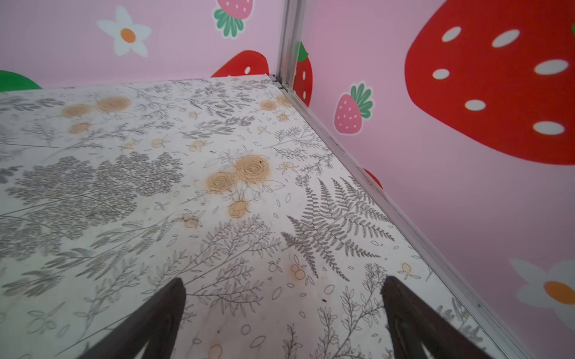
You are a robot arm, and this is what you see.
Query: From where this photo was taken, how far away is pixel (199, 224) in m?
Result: about 0.191 meters
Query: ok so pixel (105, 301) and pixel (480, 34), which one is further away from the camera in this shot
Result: pixel (480, 34)
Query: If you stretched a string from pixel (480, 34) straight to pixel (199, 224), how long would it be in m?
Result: about 0.300 meters
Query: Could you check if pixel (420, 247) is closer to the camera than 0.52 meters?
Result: yes
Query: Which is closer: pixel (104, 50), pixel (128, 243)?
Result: pixel (128, 243)
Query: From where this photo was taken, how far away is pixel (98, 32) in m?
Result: about 0.293 meters
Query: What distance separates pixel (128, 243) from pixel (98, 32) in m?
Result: about 0.309 meters
